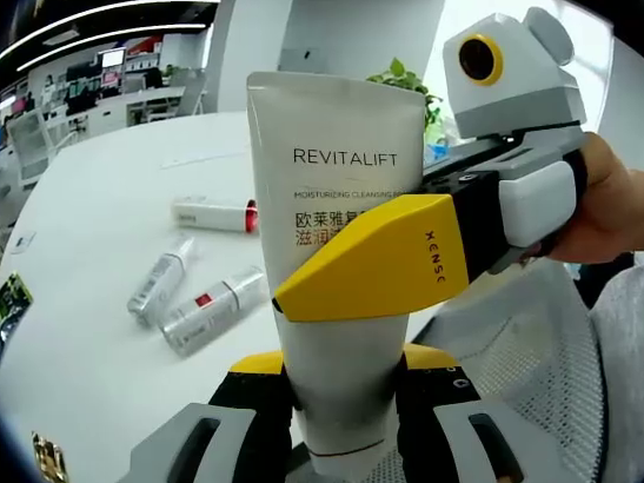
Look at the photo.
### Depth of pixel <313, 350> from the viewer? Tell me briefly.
Roughly 8 centimeters from the viewpoint.

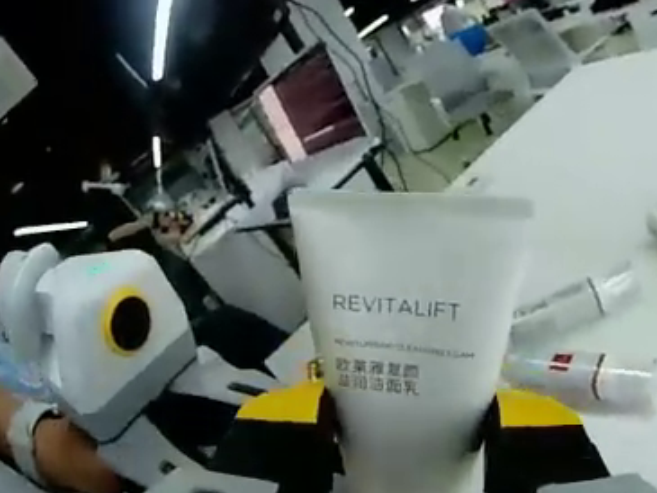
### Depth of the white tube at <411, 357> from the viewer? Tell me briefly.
Roughly 8 centimeters from the viewpoint.

